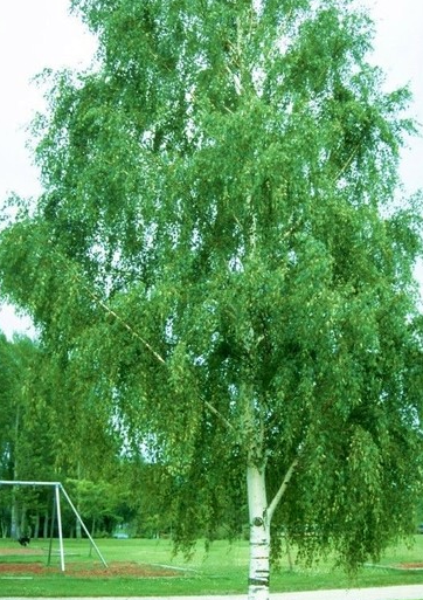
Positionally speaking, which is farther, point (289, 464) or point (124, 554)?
point (124, 554)

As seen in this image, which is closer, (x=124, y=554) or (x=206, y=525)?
(x=206, y=525)

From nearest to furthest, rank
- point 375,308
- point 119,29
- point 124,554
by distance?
point 375,308 < point 119,29 < point 124,554

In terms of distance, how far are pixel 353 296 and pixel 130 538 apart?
208ft

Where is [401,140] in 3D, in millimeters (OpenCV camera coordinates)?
(3115, -2607, 14917)

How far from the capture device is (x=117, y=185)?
13462mm

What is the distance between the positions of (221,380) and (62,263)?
2.93 meters

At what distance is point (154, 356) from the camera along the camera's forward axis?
13.1 m

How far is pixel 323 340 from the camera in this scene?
1219cm

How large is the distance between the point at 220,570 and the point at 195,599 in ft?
36.3

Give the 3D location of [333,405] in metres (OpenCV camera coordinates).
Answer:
(1.73, 1.49, 12.91)

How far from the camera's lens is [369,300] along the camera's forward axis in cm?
1233

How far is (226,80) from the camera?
14.9 m

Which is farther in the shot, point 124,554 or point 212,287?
point 124,554

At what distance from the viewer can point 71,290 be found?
42.8ft

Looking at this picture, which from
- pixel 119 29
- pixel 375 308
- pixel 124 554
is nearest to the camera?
pixel 375 308

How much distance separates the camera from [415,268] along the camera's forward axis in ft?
47.1

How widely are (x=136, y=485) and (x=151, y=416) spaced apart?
233 cm

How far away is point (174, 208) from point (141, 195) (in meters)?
0.51

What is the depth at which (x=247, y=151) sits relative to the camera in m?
12.9

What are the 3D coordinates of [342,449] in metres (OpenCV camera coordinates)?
(1.88, 2.14, 13.06)

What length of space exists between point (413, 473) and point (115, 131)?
6.72 metres

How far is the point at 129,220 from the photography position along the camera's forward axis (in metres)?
13.9
